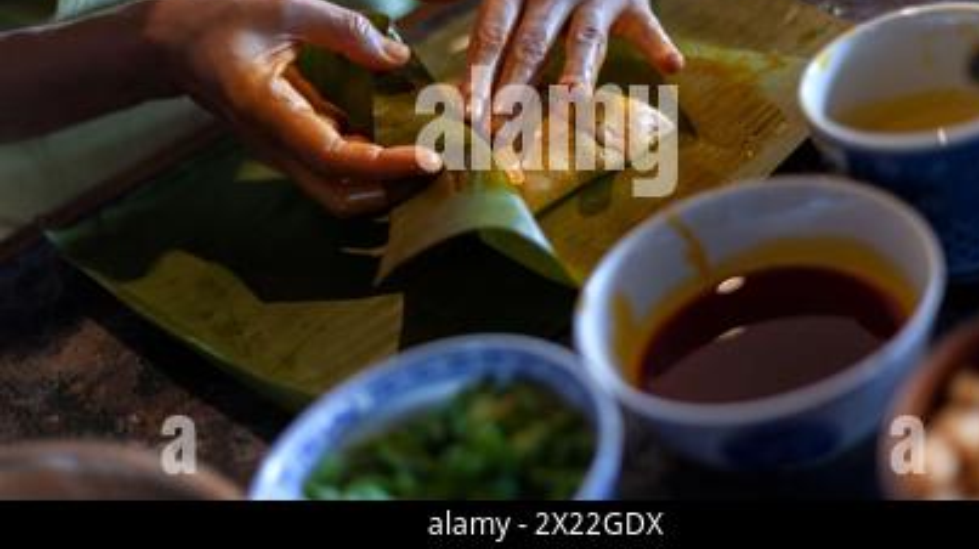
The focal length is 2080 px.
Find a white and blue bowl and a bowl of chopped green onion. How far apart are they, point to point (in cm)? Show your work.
White and blue bowl: pixel (431, 389), depth ≈ 70.6 cm
Bowl of chopped green onion: pixel (455, 428), depth ≈ 69.9 cm
Offset in the image plane ≈ 1.5 cm
Depth offset = 70.6 - 69.9 = 0.7 cm
Distance = sqrt(offset in the image plane^2 + depth offset^2) = sqrt(1.5^2 + 0.7^2) = 1.7 cm
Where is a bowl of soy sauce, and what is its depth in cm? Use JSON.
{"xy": [764, 319], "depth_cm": 73.5}
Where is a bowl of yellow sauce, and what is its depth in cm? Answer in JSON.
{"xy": [941, 127], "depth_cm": 78.3}
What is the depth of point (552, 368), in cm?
69.5
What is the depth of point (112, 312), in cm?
90.6
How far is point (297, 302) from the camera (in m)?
0.863
